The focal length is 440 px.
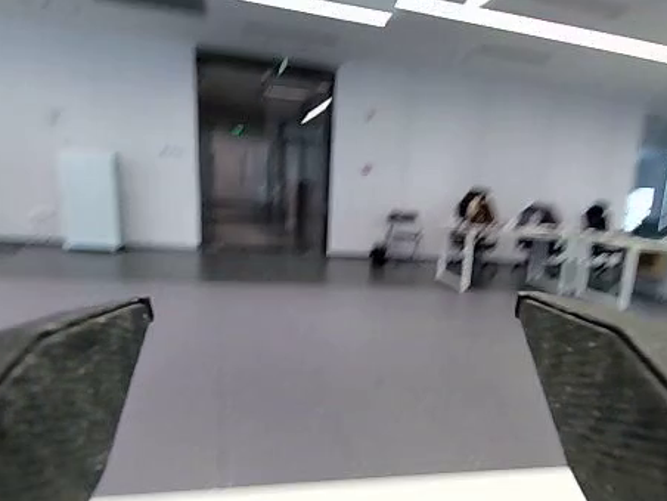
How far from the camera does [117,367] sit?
0.287ft

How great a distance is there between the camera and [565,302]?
0.081 metres

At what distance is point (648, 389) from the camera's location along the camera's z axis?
0.056 metres

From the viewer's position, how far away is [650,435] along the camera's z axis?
5.5 cm

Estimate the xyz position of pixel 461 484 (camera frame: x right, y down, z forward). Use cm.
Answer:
(14.5, 26.6, 47.6)

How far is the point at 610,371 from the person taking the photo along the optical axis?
0.064 metres

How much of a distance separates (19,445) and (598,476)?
3.39 inches

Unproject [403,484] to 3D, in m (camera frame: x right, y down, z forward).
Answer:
(0.078, 0.260, 0.469)

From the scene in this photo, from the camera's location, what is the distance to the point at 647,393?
0.185 ft

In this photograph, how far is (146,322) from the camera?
99mm

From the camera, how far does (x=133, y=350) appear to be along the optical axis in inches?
3.69

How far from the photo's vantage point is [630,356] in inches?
2.36

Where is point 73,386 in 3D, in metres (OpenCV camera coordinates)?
(-0.042, 0.022, 0.074)
